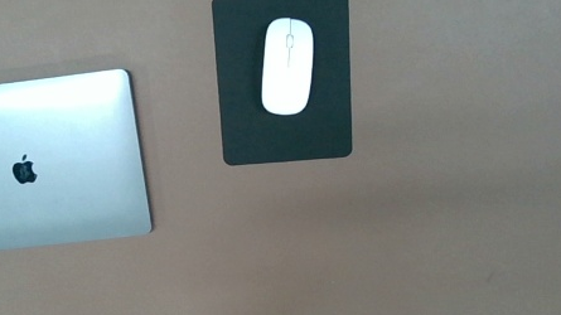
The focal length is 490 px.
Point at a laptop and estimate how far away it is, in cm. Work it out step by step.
Pixel: (32, 163)
Edges: (10, 84), (31, 246)
Apparent span = sqrt((31 - 10)**2 + (246 - 84)**2) = 163 px
Real span ~ 21.2 cm
Distance = focal length * real span / apparent span = 490 * 21.2 / 163 = 63.7 cm
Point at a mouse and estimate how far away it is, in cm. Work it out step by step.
Pixel: (289, 37)
Edges: (284, 115), (290, 18)
Apparent span = sqrt((290 - 284)**2 + (115 - 18)**2) = 97 px
Real span ~ 11.3 cm
Distance = focal length * real span / apparent span = 490 * 11.3 / 97 = 57.1 cm
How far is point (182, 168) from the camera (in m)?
0.63
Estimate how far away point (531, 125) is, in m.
0.62
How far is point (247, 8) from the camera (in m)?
0.59
